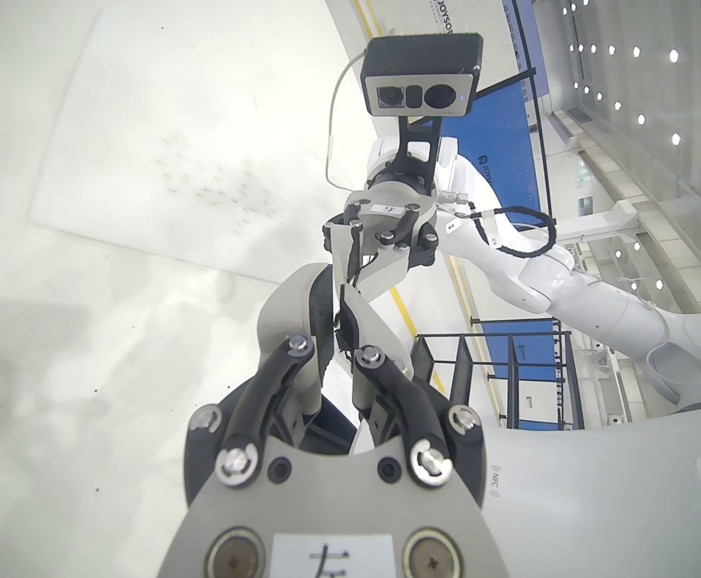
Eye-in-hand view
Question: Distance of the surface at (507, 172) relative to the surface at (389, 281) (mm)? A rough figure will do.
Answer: 3013 millimetres.

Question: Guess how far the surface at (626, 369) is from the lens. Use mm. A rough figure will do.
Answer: 4724 millimetres.

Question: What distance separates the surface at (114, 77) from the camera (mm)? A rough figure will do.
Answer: 191 millimetres.

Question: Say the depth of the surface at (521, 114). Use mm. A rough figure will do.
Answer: 2159 millimetres.

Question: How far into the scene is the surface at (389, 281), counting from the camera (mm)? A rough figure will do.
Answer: 169 millimetres.

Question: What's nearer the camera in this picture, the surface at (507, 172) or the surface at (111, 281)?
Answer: The surface at (111, 281).

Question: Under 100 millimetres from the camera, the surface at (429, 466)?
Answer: Yes.

